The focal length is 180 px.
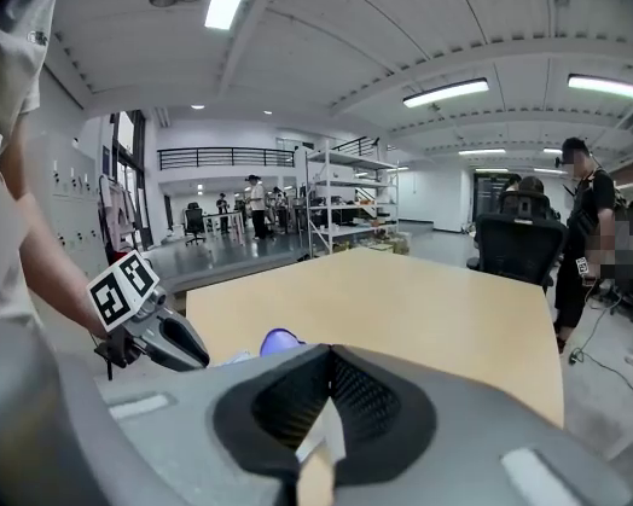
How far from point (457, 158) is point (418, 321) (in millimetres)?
6748

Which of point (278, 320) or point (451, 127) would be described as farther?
point (451, 127)

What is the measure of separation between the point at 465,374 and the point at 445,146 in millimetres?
6543

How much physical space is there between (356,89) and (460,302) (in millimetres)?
3411

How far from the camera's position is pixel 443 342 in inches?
12.83

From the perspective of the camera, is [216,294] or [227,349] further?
[216,294]

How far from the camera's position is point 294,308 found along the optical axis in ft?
1.760

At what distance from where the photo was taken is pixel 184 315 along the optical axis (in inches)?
72.50

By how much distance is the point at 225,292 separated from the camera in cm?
65.9

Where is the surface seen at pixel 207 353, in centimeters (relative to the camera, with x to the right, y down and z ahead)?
(-18.2, 16.3, 25.5)

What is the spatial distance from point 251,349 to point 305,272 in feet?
1.560

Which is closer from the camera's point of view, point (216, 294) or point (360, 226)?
point (216, 294)

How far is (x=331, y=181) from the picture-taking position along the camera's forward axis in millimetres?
2777

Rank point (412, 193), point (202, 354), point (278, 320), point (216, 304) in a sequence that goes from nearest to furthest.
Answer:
point (202, 354)
point (278, 320)
point (216, 304)
point (412, 193)

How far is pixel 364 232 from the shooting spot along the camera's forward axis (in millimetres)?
4083

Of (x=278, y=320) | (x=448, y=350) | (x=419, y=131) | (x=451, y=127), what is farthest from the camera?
(x=419, y=131)

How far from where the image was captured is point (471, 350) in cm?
27.9

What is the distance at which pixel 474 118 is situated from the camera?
2.386 m

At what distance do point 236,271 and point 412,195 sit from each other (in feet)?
19.581

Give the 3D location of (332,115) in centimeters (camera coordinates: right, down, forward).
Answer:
(27.2, -264.4, 300.8)

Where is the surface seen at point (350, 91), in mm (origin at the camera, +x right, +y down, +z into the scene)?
(520, -2687, 2403)

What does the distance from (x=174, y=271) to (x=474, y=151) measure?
23.265 feet

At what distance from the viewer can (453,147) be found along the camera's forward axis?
164.71 inches
